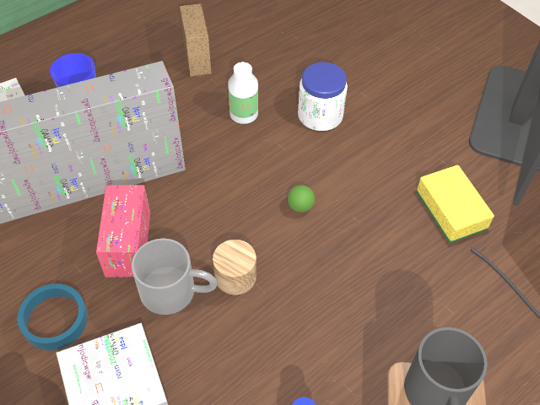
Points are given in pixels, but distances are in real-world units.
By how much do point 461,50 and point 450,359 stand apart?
747 millimetres

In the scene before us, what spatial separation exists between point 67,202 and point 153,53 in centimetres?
36.1

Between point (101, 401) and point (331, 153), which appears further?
point (331, 153)

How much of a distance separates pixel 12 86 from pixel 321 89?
549 millimetres

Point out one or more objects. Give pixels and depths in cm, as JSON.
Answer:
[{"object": "box", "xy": [196, 40], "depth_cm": 121.2}]

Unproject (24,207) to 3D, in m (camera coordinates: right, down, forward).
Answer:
(-0.378, 0.007, 1.080)

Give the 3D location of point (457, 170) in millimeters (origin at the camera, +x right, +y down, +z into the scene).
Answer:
(298, -51, 1111)

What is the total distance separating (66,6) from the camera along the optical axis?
1.388m

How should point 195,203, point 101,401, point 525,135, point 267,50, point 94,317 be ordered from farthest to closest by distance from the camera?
point 267,50
point 525,135
point 195,203
point 94,317
point 101,401

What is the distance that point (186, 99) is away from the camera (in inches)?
49.10

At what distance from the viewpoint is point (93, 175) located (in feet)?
3.545

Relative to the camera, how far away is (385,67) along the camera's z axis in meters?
1.300

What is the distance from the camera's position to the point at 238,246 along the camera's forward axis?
3.309 ft

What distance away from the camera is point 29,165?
1014 millimetres

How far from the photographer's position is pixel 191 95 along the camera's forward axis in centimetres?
125.2

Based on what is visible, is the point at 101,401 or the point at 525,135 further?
the point at 525,135

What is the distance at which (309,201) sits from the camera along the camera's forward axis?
1.081m

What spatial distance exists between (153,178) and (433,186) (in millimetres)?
446
